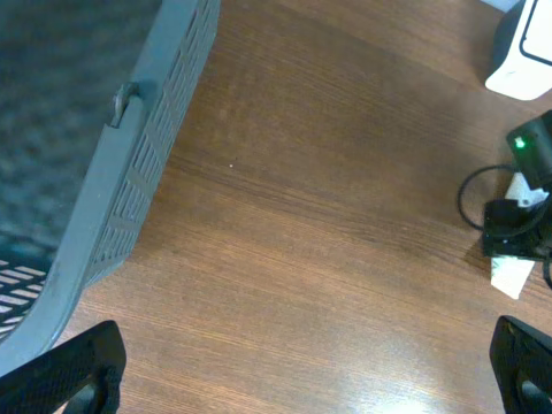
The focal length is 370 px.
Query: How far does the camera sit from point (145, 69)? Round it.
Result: 22 centimetres
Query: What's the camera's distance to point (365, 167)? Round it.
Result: 51 centimetres
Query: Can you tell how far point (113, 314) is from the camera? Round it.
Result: 45 centimetres
